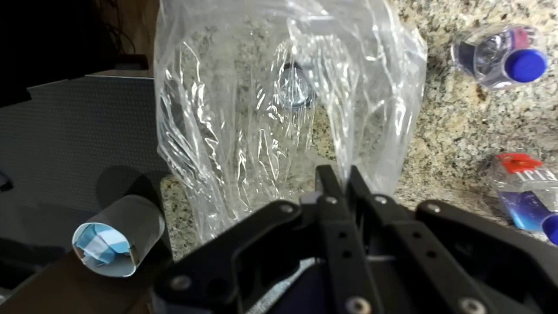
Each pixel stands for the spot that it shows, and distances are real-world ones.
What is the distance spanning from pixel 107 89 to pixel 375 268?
1.795 metres

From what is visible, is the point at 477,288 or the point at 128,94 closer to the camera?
the point at 477,288

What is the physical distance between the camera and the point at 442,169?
1.768ft

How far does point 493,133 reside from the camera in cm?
49.6

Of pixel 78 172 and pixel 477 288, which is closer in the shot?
pixel 477 288

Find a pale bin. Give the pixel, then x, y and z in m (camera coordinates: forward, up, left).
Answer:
(139,223), at (1.740, -0.356, 0.771)

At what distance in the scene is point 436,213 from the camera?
0.380 ft

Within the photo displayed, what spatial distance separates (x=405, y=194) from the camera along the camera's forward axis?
0.547m

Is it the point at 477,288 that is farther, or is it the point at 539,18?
the point at 539,18

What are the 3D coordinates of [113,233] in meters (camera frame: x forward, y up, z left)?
(1.772, -0.423, 0.930)

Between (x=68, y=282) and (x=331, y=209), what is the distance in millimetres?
2228

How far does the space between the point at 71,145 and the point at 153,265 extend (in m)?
0.854

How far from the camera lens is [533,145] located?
1.602 feet

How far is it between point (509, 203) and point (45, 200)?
8.086 feet

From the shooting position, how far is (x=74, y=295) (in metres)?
1.784

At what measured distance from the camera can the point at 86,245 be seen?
1.801m

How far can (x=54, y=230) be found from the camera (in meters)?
2.174

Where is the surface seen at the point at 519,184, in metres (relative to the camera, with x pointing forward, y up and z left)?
(0.423, -0.035, -0.315)
